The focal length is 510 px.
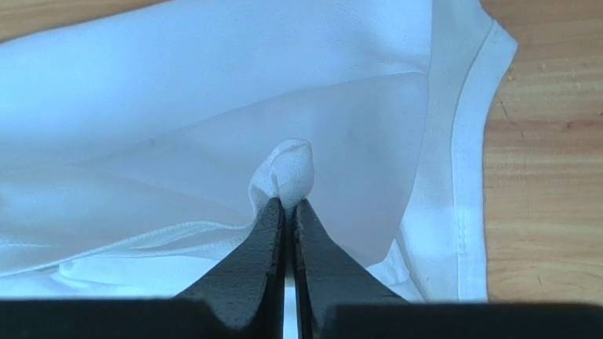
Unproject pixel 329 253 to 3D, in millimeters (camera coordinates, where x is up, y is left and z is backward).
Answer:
(-16, -5, -100)

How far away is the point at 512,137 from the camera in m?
0.23

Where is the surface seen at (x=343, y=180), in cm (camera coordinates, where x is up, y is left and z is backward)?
(-0.5, -1.9, -22.9)

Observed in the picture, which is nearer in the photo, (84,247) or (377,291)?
(377,291)

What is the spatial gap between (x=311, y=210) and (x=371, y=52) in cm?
11.4

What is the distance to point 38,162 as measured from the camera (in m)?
0.26

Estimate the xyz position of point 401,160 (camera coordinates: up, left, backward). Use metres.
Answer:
(0.004, -0.045, -0.230)

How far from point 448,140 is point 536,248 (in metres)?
0.07

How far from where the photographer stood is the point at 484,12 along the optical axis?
0.705 feet

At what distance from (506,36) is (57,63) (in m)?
0.21

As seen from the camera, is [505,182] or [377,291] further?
[505,182]

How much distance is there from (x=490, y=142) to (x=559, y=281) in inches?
3.12

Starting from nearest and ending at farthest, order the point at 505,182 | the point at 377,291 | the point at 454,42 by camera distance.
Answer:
1. the point at 377,291
2. the point at 454,42
3. the point at 505,182

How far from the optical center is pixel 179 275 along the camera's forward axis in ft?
0.82

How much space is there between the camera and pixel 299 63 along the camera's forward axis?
0.23 metres

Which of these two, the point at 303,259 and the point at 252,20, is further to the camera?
the point at 252,20

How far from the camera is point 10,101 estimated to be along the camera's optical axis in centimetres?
25.3

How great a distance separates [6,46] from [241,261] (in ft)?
0.71

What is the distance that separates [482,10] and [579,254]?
4.94 inches

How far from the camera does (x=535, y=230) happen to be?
244mm

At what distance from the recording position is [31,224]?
0.816ft

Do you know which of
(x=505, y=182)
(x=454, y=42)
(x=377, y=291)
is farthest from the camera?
(x=505, y=182)

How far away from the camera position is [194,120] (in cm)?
24.5
